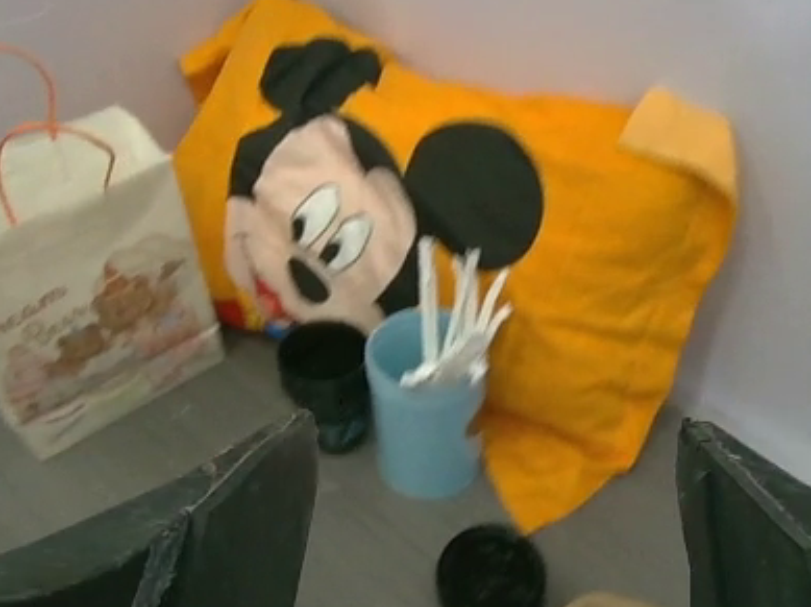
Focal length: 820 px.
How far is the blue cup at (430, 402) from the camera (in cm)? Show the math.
Actual size ~ 9.9 cm
Endpoints: (373, 410), (483, 396)
Size in the image = sqrt((483 - 373)**2 + (410 - 396)**2) = 111 px
Distance from the camera = focal length * actual size / size in the image = 820 * 9.9 / 111 = 73.1 cm
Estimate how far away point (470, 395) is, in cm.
72.3
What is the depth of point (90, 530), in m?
0.09
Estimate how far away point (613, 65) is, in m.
0.77
